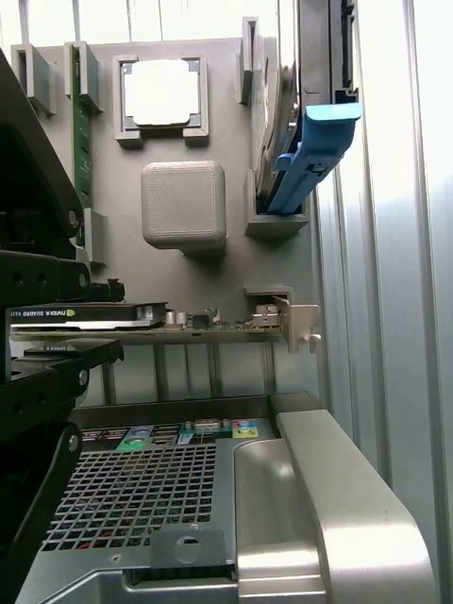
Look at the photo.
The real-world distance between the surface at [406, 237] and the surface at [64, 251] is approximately 246mm.
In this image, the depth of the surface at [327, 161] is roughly 135mm.
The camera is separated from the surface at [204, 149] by 266mm.
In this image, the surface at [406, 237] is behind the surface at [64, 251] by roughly 166mm.
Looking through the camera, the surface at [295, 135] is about 127mm away.
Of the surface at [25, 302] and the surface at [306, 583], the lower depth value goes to the surface at [25, 302].
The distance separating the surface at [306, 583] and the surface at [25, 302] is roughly 111mm.
